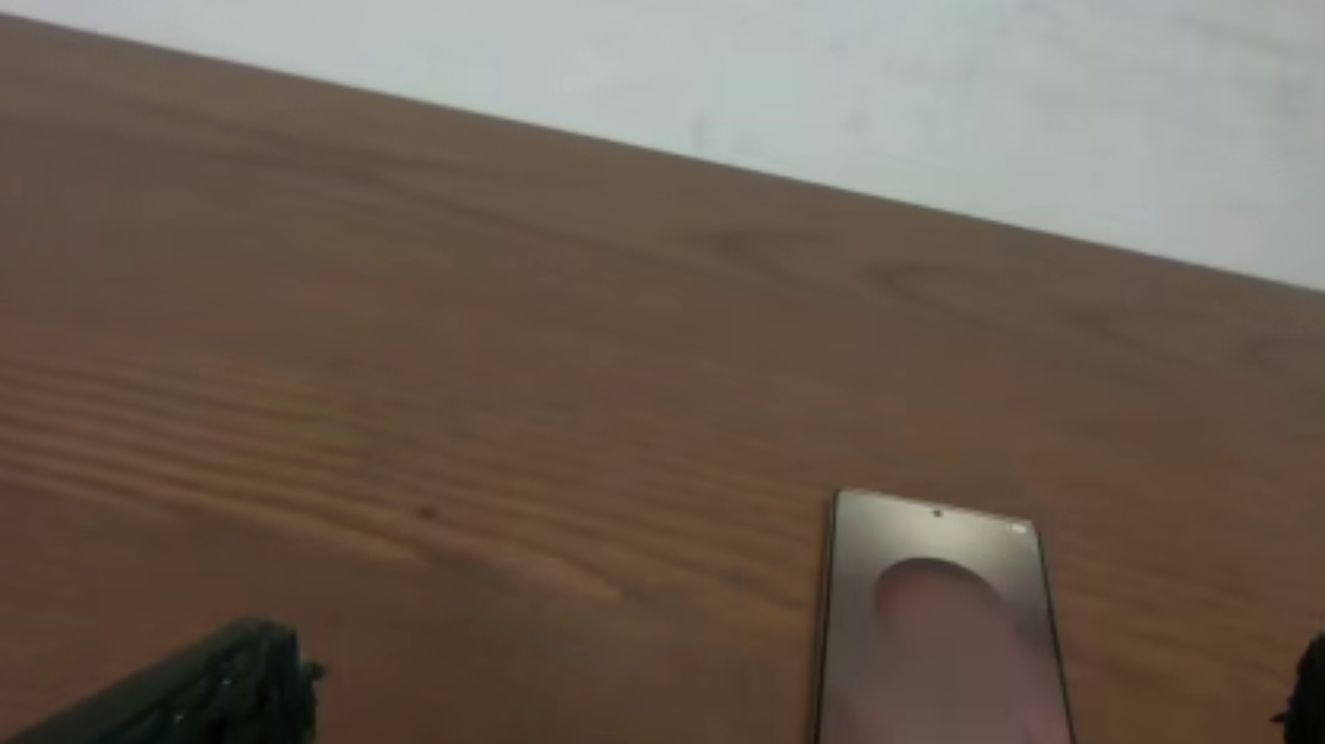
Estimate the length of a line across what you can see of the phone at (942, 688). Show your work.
True size ≈ 7.5 cm
Edge pixels: (818, 688), (1064, 688)
Size in the image = 1064 − 818 = 246 px
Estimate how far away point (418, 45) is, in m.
0.579
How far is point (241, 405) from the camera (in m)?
0.350
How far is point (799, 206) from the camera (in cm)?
58.4
